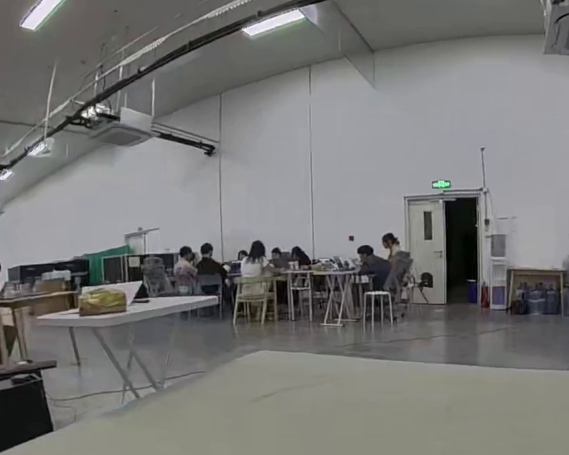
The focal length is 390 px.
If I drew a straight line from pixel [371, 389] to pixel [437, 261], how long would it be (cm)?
Roughly 653.7 centimeters.
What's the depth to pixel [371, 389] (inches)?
Approximately 39.0 inches.
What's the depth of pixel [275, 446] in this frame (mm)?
Roughly 681 millimeters from the viewpoint.
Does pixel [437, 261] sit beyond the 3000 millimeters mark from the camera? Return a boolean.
True
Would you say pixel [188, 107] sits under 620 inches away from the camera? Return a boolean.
True
